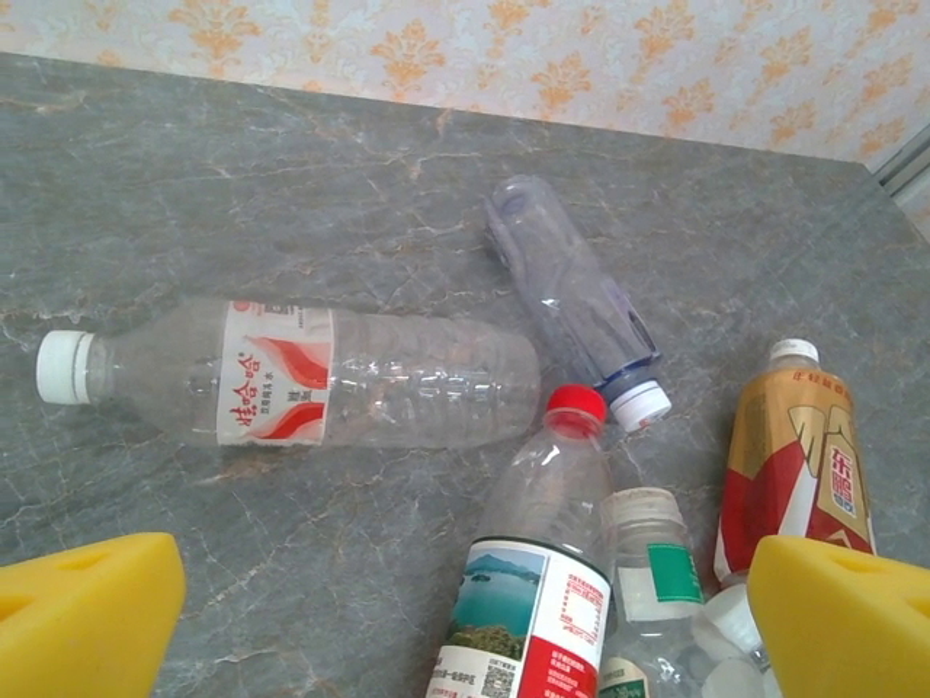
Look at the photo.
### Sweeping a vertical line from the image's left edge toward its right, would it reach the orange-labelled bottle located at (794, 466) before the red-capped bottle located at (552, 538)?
no

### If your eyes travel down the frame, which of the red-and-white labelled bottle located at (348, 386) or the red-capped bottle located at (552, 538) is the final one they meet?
the red-capped bottle

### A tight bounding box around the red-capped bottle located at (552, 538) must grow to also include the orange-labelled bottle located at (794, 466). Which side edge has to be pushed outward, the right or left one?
right

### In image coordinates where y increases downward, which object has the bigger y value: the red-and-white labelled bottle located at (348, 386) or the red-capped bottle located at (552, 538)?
the red-capped bottle

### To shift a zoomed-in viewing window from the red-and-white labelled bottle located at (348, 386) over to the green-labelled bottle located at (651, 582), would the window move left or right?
right

